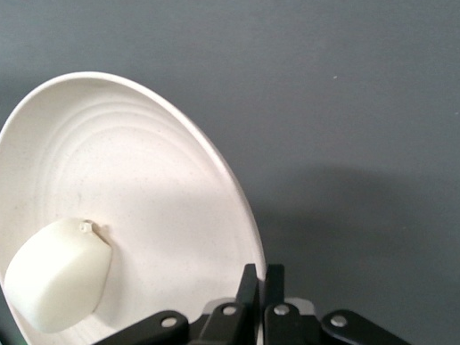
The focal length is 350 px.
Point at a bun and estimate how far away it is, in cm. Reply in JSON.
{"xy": [59, 274], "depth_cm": 16.8}
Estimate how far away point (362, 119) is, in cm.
31.2
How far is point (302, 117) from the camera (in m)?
0.331
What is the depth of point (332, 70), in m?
0.315
